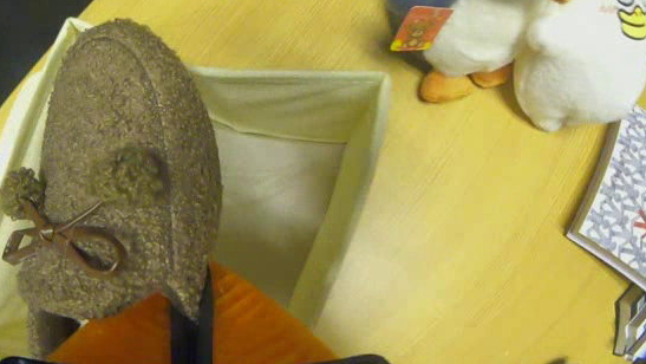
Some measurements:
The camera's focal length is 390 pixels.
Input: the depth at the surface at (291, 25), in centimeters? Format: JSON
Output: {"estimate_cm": 35.1}
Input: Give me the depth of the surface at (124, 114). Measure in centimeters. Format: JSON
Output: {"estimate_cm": 11.2}
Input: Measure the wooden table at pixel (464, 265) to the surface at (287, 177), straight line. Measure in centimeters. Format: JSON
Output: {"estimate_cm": 19.0}
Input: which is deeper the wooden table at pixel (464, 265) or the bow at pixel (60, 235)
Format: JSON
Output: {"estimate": "wooden table"}
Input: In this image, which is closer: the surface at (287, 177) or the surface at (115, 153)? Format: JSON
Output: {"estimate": "surface at (115, 153)"}
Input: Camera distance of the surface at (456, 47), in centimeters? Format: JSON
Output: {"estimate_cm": 27.3}
